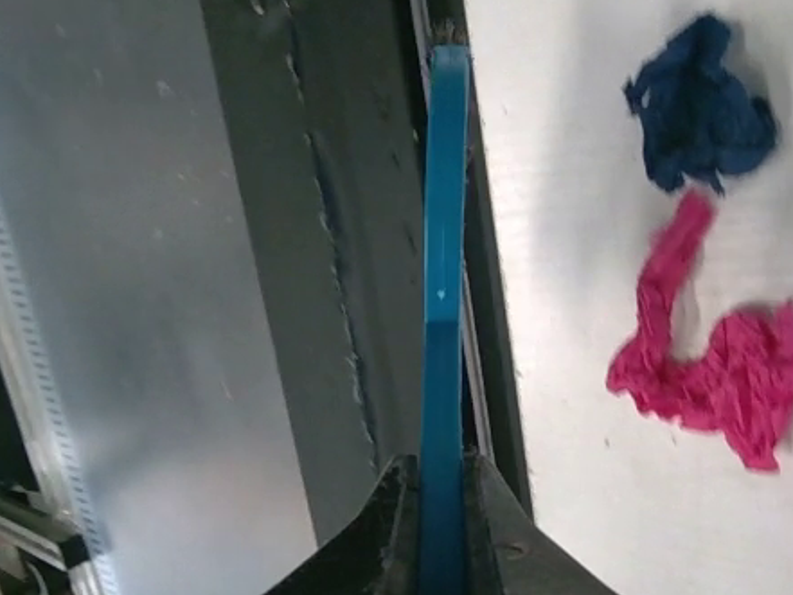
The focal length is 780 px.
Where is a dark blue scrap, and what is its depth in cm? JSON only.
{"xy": [705, 123], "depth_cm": 22.9}
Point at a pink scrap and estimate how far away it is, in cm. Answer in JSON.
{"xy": [732, 390], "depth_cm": 25.6}
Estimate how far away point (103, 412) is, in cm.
61.9
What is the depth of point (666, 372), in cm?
27.3
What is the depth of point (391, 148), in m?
0.34
